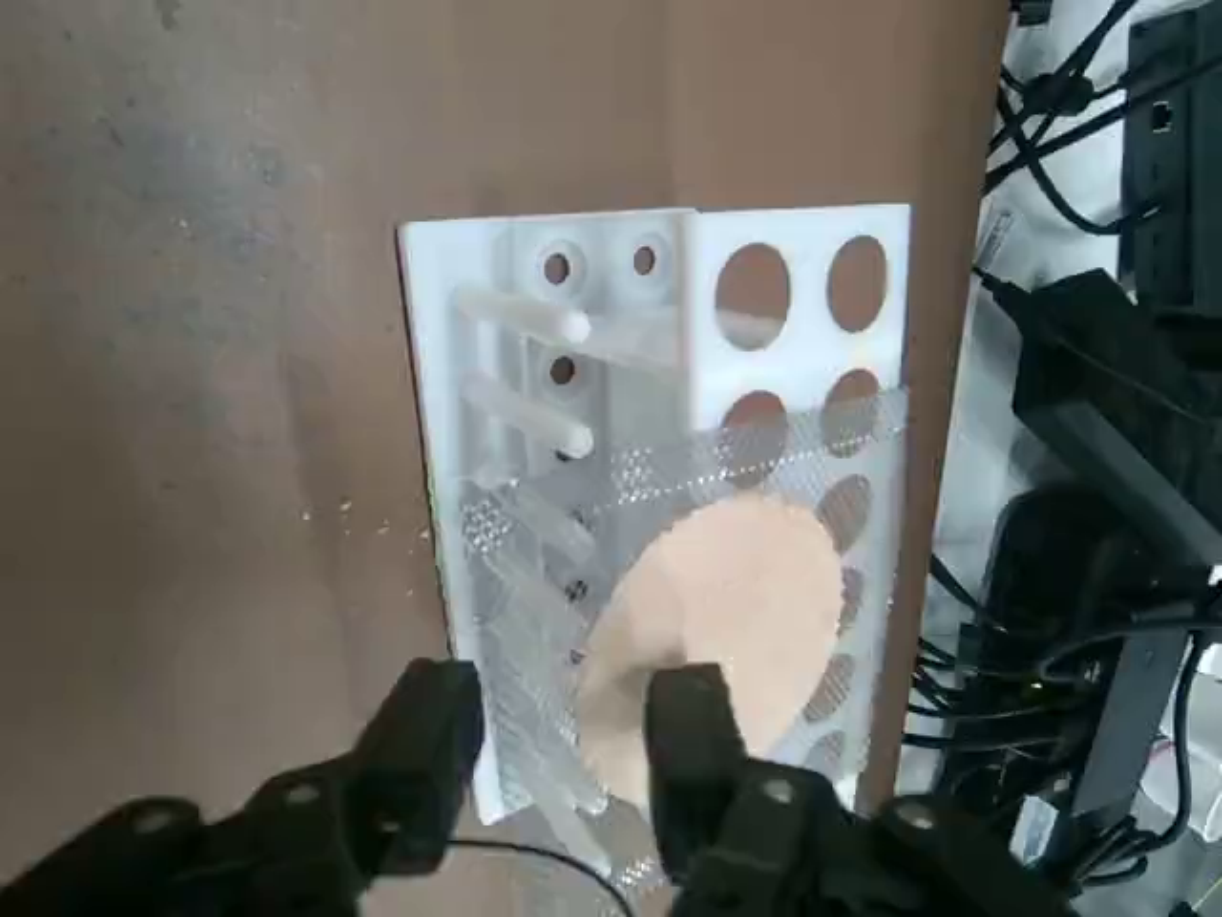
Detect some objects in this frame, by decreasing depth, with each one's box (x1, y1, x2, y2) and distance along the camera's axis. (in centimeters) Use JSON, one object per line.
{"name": "black cable", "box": [1081, 858, 1149, 888], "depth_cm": 51.8}
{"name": "black cable", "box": [1140, 632, 1211, 856], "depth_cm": 48.8}
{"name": "black cable", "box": [1035, 617, 1222, 684], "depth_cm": 40.0}
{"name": "black electronic device", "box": [1121, 0, 1222, 319], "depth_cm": 38.4}
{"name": "black electronic device", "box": [993, 271, 1222, 567], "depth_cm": 35.1}
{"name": "black cable", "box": [997, 92, 1159, 237], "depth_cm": 33.9}
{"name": "black cable", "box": [983, 55, 1222, 197], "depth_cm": 33.8}
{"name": "clear mesh plastic sheet", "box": [460, 390, 907, 892], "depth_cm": 19.7}
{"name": "beige round disc", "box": [577, 493, 842, 806], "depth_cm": 18.0}

